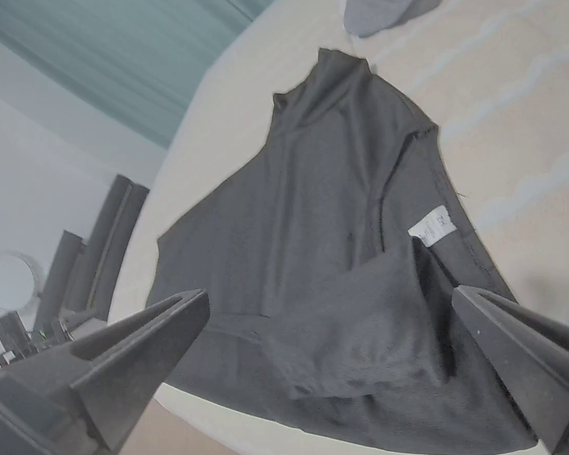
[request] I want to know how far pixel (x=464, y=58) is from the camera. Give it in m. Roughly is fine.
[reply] 0.17 m.
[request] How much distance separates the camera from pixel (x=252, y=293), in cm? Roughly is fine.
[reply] 29 cm.
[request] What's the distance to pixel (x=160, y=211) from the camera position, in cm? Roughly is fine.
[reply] 78 cm.
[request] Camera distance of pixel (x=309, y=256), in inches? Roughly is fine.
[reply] 10 in.
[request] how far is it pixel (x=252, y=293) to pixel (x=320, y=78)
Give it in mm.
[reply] 264 mm.
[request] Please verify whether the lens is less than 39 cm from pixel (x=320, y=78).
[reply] Yes.
